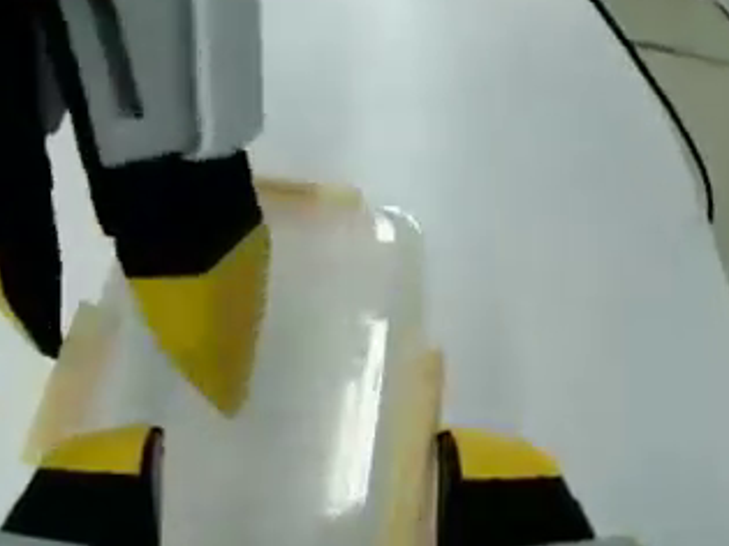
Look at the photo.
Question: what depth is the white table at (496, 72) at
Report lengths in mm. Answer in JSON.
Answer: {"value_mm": 318}

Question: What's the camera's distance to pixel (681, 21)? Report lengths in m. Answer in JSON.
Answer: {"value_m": 1.964}

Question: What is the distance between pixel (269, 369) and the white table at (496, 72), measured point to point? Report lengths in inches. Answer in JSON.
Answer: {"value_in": 9.9}

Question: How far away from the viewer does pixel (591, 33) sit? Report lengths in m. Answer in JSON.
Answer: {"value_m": 0.351}

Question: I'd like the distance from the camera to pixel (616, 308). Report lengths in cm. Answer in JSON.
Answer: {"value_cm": 22.6}

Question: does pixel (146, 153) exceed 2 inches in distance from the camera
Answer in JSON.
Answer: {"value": true}

